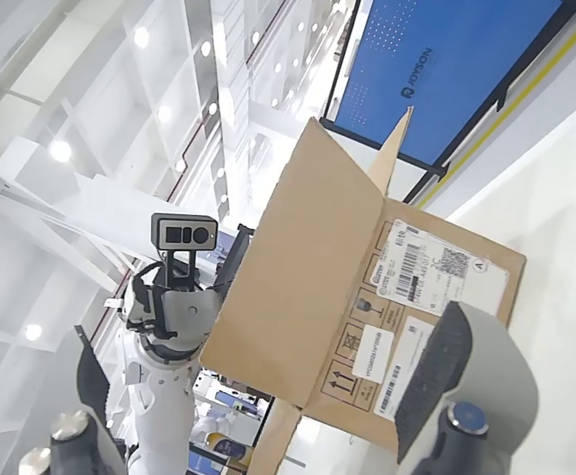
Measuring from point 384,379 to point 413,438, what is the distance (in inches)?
10.00

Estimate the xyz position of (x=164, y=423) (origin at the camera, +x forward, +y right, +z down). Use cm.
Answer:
(41.9, -16.2, 24.1)

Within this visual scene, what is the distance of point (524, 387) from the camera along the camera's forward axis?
2.94 inches

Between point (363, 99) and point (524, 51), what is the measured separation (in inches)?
42.90

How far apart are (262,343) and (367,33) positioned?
103.81 inches

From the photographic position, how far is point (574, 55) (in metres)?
1.841

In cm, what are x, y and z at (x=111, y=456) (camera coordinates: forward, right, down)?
(7.3, -4.1, 5.1)

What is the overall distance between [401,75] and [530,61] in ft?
2.571

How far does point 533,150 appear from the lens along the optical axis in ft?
1.477

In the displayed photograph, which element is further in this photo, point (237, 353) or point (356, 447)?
point (356, 447)

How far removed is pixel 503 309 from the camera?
349 millimetres

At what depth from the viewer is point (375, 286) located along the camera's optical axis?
1.123 ft

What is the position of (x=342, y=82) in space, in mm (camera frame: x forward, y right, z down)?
(2853, 404, -1167)

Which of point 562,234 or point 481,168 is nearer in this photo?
point 562,234

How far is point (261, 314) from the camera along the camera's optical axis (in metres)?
0.298

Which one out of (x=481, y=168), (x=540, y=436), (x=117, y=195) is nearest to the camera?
(x=540, y=436)

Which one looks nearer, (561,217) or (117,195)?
(561,217)

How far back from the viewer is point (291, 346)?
30.5cm

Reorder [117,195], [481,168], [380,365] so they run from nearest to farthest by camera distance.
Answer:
[380,365], [481,168], [117,195]

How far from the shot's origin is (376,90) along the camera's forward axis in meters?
2.779

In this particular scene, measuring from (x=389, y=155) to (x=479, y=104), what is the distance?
2.553 metres

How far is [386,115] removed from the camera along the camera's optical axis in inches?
115.44

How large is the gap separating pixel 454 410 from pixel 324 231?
26.8 centimetres
